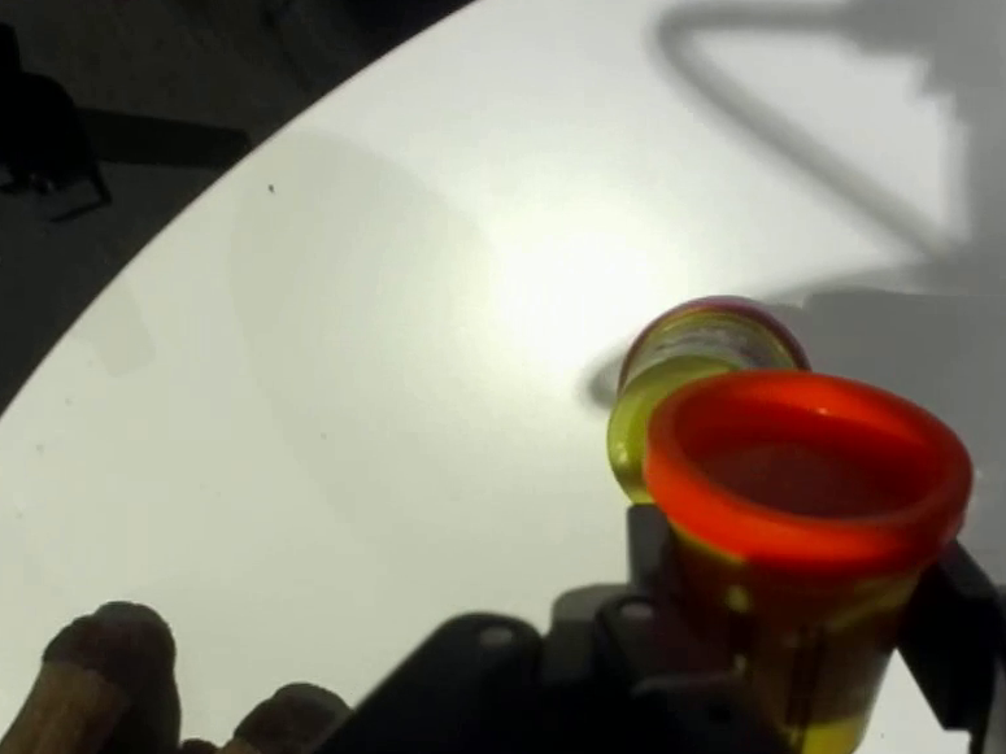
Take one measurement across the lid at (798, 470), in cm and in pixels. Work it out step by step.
True span ≈ 5.0 cm
Edge pixels: (648, 442), (967, 502)
Apparent span = √((967 − 648)² + (502 − 442)²) = 325 px
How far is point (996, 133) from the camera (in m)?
0.226
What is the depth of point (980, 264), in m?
0.233
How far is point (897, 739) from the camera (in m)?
0.265
